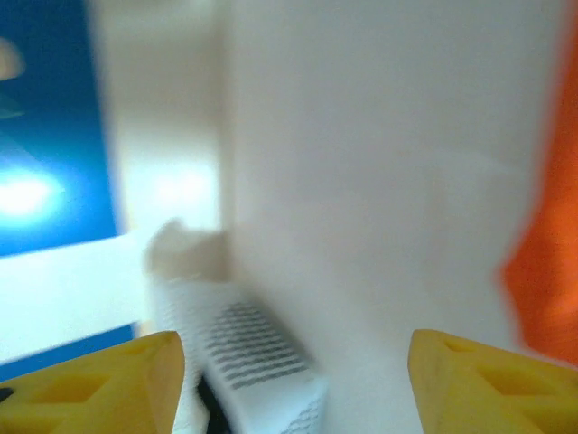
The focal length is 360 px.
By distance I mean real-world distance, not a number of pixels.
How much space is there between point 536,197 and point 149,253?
0.409 metres

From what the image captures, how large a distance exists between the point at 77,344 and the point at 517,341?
46.1 centimetres

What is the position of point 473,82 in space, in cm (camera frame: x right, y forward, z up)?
(9.3, 17.8, 6.8)

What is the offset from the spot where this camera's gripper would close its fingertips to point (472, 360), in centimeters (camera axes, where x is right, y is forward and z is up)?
(3.6, -2.1, 0.5)

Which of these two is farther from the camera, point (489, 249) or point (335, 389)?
point (335, 389)

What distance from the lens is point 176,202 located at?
1.454 feet

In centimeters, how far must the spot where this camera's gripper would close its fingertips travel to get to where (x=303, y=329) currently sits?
27.1

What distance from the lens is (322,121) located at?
277 mm

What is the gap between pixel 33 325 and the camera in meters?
0.396

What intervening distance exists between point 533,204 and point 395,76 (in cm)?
10.7

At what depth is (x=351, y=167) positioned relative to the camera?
0.260 m

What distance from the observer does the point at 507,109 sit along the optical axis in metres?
0.168

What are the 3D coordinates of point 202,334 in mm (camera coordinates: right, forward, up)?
(-81, 331, -110)

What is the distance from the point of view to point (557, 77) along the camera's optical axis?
14.9 cm

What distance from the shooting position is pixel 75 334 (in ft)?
1.394

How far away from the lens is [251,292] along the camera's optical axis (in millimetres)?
438

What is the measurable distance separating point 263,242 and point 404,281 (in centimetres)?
18.8

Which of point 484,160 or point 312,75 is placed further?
point 312,75

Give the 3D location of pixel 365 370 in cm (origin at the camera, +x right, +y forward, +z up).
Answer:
(6.1, 28.7, -12.4)

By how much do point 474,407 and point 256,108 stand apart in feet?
1.093

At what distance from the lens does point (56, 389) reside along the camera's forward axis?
0.067 metres

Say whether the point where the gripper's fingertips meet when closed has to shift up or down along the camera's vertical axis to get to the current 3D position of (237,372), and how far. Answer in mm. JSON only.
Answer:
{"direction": "down", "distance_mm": 94}

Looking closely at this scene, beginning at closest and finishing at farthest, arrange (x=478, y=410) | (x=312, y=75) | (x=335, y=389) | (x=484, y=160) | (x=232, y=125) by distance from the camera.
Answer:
(x=478, y=410) → (x=484, y=160) → (x=312, y=75) → (x=335, y=389) → (x=232, y=125)

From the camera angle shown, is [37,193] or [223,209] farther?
[223,209]

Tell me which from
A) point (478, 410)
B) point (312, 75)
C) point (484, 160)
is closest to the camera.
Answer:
point (478, 410)

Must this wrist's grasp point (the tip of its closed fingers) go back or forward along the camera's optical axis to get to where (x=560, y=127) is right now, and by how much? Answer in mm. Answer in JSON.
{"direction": "forward", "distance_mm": 56}

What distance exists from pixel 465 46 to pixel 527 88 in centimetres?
3.9
